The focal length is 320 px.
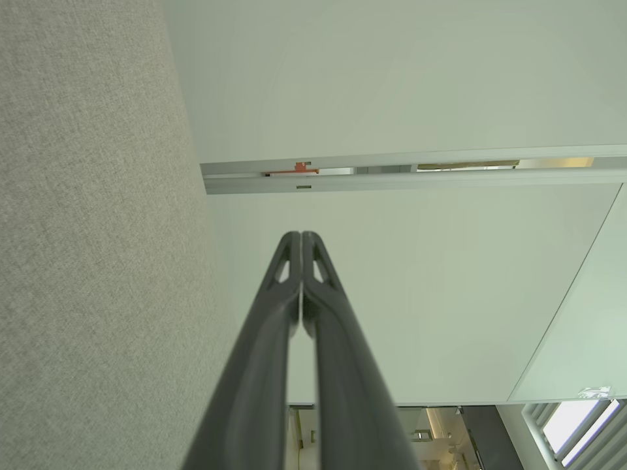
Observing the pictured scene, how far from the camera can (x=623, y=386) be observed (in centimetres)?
112.9

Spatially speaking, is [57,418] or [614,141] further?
[614,141]

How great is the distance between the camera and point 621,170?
28.10 inches

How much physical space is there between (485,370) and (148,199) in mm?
1208

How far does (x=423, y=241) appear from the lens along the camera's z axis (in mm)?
830

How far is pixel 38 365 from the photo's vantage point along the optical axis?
0.151m

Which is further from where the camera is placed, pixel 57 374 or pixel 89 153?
pixel 89 153

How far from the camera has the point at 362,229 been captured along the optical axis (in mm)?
808

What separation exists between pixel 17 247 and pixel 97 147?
0.083 m

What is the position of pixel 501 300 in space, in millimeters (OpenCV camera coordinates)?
(533, 185, 940)

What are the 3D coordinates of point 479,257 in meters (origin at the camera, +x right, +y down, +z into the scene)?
(0.430, 0.057, 0.860)

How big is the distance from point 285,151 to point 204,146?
18.3cm

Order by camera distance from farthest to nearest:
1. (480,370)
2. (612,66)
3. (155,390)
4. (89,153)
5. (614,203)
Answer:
(480,370) → (614,203) → (612,66) → (155,390) → (89,153)

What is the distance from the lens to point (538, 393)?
1.160 m

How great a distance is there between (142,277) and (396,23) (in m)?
0.613

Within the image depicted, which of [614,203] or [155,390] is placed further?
[614,203]

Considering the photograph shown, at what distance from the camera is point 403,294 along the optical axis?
923 mm

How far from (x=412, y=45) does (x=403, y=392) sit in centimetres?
109.1

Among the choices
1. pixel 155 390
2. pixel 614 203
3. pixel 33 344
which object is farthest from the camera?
pixel 614 203

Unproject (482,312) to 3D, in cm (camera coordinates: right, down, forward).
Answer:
(49.2, 22.4, 96.4)

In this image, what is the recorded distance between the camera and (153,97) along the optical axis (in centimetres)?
26.9

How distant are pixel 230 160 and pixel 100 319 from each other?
569mm

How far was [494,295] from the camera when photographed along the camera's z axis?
36.57 inches
